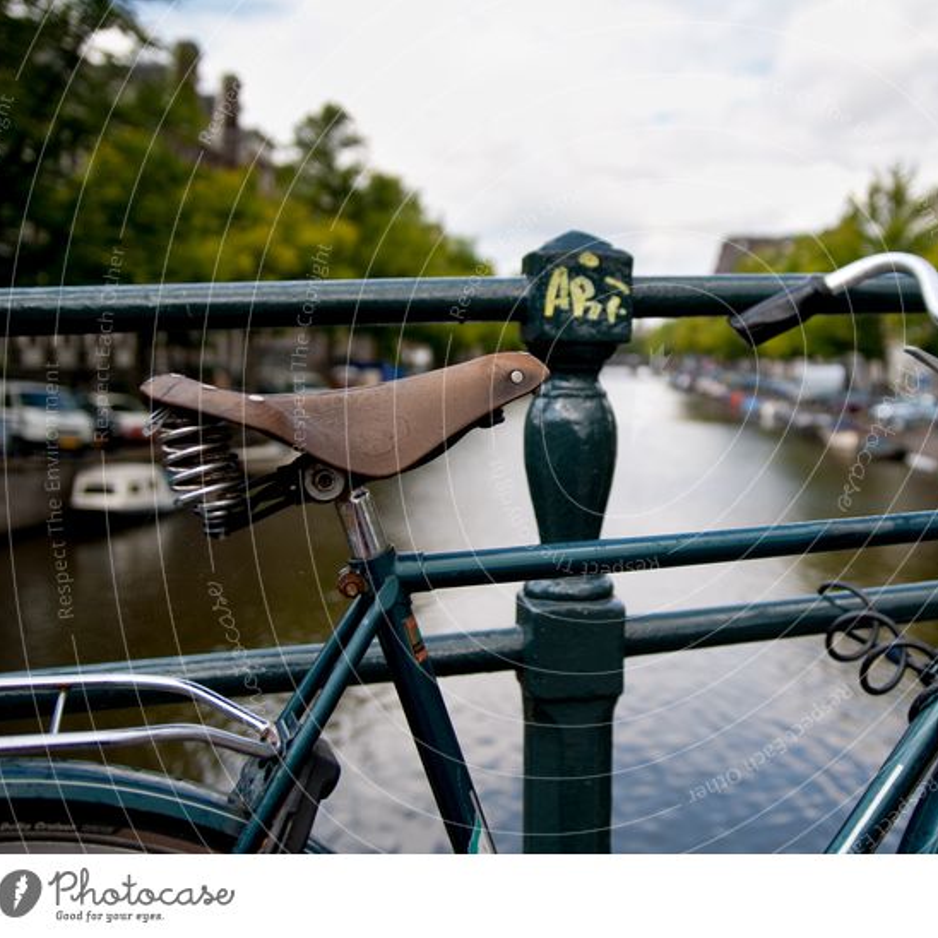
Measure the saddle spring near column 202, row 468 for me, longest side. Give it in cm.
Around 9.6 cm long.
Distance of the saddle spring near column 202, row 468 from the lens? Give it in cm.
That's 121.3 cm.
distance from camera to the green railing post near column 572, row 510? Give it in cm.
That's 144.8 cm.
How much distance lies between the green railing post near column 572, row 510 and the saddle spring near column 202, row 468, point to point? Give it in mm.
About 341 mm apart.
